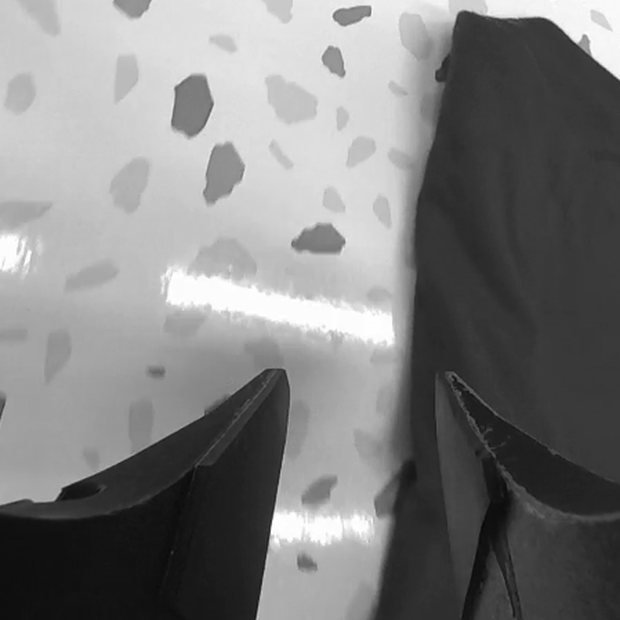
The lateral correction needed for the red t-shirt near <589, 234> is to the right.
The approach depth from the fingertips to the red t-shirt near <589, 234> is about 4 inches.
